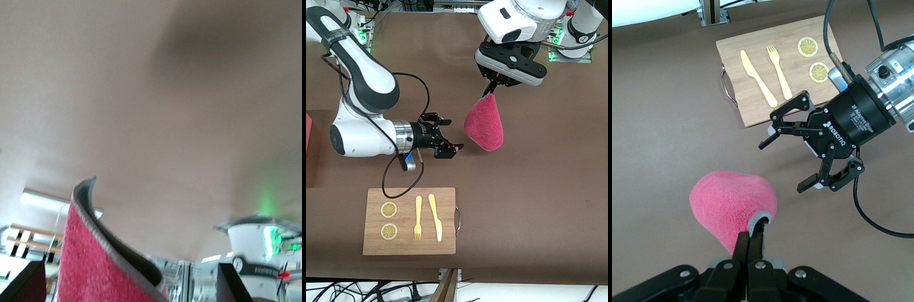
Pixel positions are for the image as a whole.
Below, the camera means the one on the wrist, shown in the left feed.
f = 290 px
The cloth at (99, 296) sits 1.1 inches from the gripper's fingertips.
